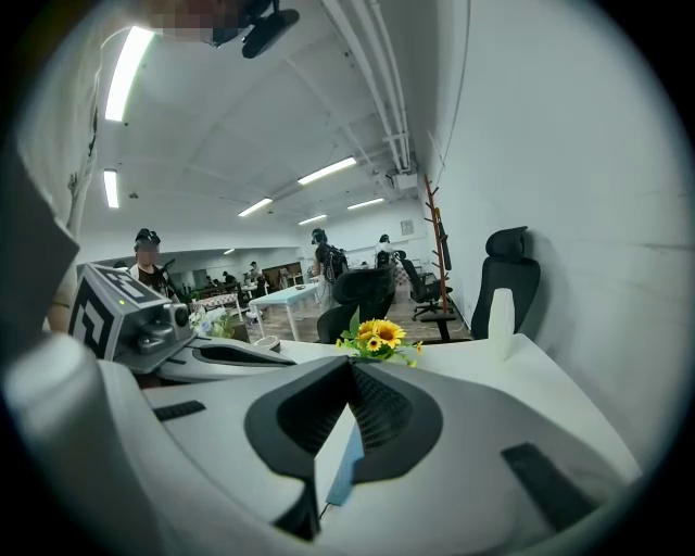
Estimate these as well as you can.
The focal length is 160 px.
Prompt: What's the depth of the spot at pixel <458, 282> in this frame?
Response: 220.3 cm

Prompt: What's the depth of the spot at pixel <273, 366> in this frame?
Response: 11.6 cm

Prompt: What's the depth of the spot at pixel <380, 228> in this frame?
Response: 517.5 cm

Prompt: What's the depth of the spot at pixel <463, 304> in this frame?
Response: 204.2 cm

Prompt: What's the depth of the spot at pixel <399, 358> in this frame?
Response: 40.4 cm

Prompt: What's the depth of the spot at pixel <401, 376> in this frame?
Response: 7.2 cm

